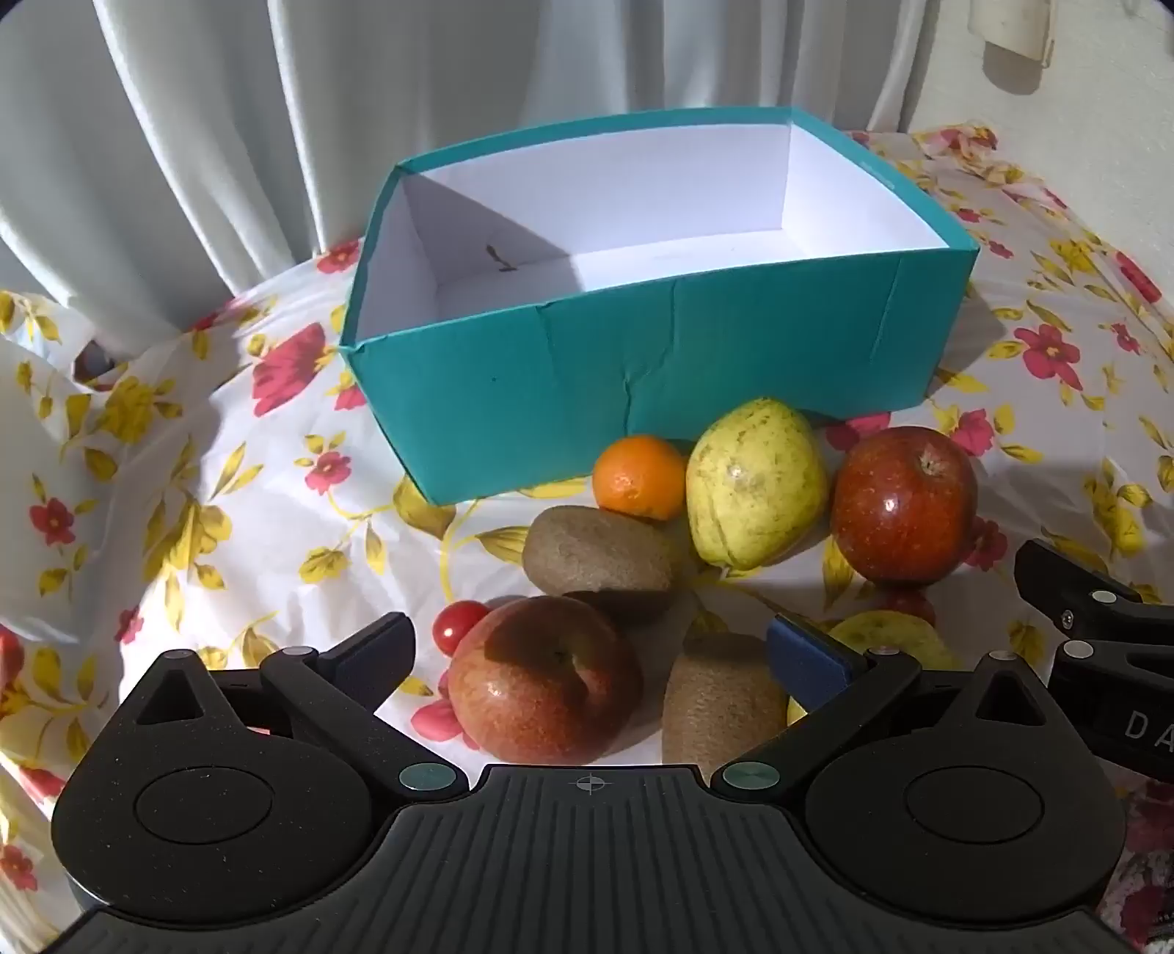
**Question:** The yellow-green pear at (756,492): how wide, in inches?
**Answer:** approx. 2.4 in

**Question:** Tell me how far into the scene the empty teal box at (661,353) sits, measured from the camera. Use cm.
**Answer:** approx. 21.4 cm

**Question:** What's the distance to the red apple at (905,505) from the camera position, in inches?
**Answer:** approx. 7.5 in

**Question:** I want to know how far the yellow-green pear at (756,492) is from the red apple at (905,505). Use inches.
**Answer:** approx. 2.4 in

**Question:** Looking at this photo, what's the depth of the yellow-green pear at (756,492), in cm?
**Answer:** approx. 20.3 cm

